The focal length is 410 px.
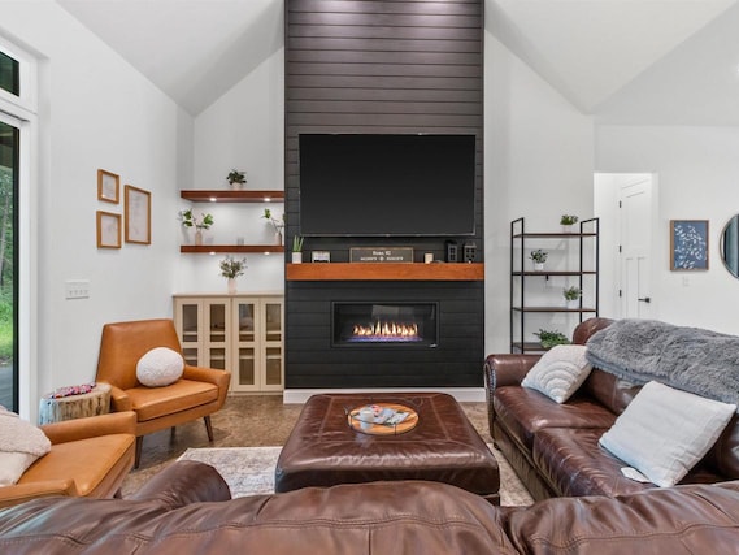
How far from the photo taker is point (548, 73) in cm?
410

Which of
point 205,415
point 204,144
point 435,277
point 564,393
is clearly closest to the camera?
point 564,393

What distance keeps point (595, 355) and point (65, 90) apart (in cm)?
371

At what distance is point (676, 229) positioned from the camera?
4.76m

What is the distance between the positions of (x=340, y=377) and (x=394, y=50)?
3.15 m

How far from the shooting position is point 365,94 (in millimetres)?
3923

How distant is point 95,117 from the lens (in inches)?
118

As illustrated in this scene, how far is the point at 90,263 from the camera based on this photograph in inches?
117

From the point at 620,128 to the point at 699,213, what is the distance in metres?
1.40

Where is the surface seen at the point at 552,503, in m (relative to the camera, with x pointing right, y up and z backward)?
(0.26, -0.32, -0.58)

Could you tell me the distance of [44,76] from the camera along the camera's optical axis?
103 inches

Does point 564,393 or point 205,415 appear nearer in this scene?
point 564,393

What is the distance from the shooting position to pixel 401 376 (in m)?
3.95

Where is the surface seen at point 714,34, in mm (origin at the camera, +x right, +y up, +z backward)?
(2527, 1775, -2936)

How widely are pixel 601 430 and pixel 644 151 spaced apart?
4039mm

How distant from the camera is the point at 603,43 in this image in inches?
135

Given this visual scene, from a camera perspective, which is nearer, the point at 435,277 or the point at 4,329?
the point at 4,329

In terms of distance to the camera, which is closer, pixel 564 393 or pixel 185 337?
pixel 564 393

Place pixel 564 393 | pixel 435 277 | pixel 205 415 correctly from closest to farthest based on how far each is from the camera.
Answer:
pixel 564 393 < pixel 205 415 < pixel 435 277

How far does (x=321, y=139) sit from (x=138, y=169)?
1.57 metres

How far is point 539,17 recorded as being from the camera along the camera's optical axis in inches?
142

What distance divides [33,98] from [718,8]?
4448mm

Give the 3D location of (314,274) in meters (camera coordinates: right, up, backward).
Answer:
(-0.49, 0.02, -3.77)
